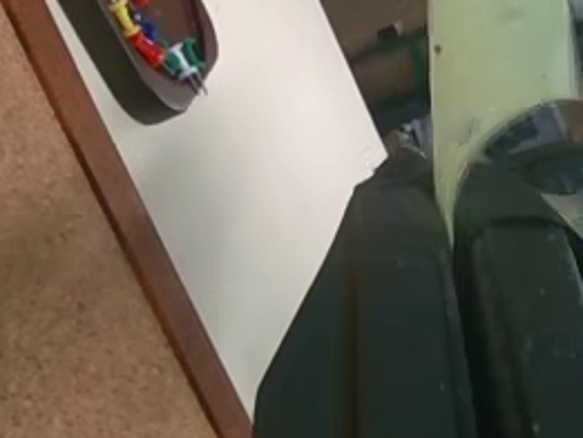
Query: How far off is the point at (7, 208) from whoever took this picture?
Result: About 0.205 meters
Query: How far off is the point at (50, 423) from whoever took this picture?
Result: About 0.197 meters
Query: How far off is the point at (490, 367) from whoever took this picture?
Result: About 0.063 meters
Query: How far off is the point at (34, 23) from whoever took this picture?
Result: About 0.238 meters
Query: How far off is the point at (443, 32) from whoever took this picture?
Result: About 0.101 meters
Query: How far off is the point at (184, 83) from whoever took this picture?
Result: About 0.325 meters
